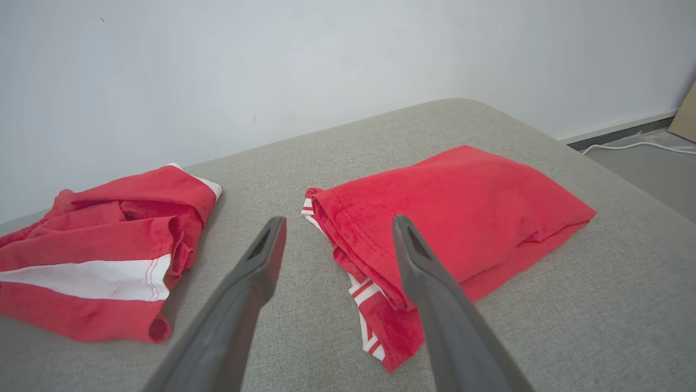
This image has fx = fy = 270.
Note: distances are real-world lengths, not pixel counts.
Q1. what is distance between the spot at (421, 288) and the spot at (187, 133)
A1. 25.0 inches.

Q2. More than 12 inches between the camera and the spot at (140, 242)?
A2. No.

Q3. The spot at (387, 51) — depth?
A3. 21.9 inches.

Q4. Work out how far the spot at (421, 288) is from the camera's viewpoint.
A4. 3.2 inches.

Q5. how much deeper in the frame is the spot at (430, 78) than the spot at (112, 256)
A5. 15.3 inches.

